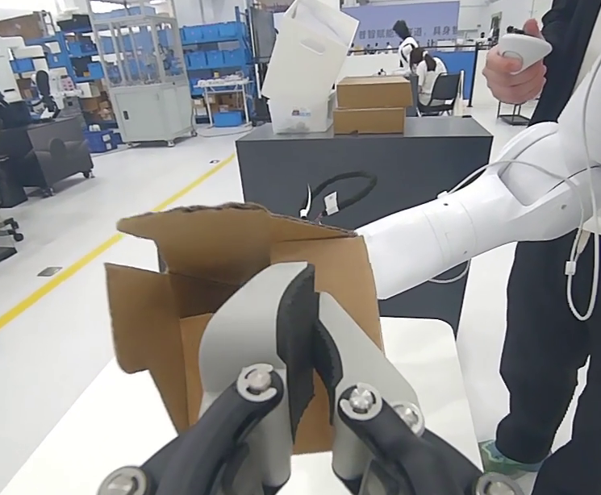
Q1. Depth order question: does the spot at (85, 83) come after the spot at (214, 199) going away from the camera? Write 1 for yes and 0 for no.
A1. 1

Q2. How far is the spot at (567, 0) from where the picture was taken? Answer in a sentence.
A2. Measured from the camera, the spot at (567, 0) is 0.57 metres away.

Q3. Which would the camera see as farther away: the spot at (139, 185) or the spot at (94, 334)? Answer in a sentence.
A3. In terms of distance to the camera, between the spot at (139, 185) and the spot at (94, 334) the larger belongs to the spot at (139, 185).

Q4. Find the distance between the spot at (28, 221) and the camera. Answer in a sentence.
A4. From where the picture was taken, the spot at (28, 221) is about 3.38 metres away.

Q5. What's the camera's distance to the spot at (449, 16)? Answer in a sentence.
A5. The spot at (449, 16) lies at roughly 6.36 metres from the camera.

